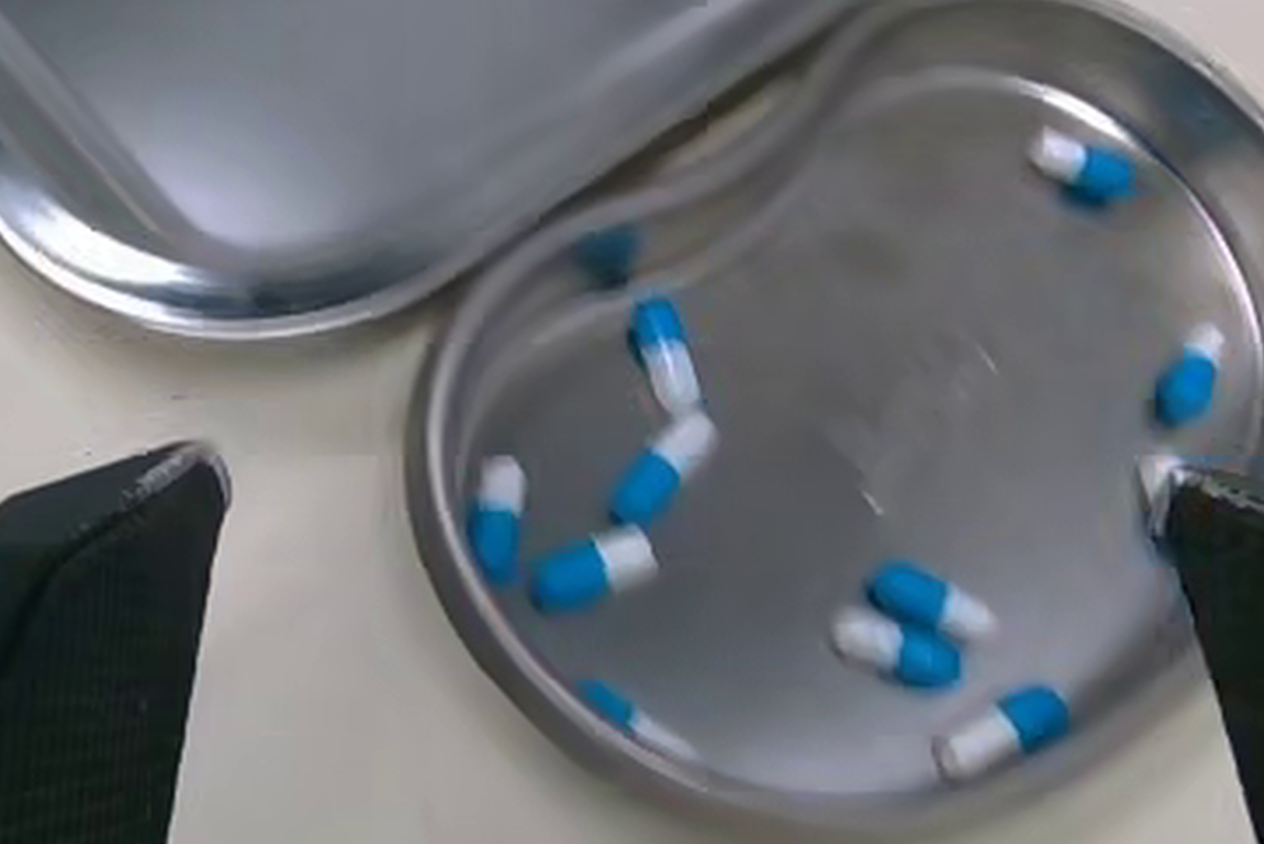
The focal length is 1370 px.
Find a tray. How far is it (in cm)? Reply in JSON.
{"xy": [933, 344], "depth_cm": 24.2}
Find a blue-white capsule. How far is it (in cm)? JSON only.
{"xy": [1027, 716], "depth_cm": 20.2}
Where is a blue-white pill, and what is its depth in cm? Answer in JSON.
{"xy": [677, 453], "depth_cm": 22.4}
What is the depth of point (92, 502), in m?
0.082
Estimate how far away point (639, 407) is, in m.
0.227
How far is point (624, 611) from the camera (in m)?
0.210
